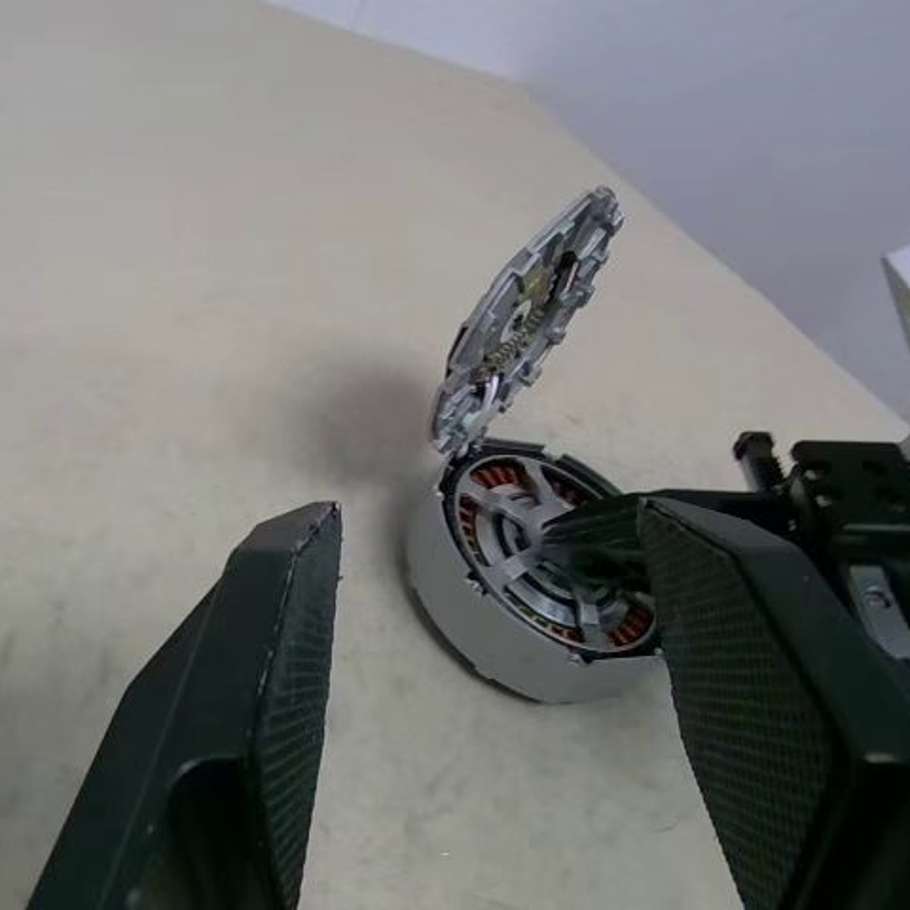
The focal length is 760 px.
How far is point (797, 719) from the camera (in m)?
0.06
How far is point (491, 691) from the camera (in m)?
0.23
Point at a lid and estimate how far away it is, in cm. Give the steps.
Location: (531, 306)
Endpoints: (432, 445), (613, 192)
Size in the image = √((613 − 432)² + (445 − 192)²) = 311 px
True size ≈ 8.9 cm
Distance = focal length × true size ÷ size in the image = 760 × 8.9 ÷ 311 = 21.7 cm
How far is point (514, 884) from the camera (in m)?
0.19
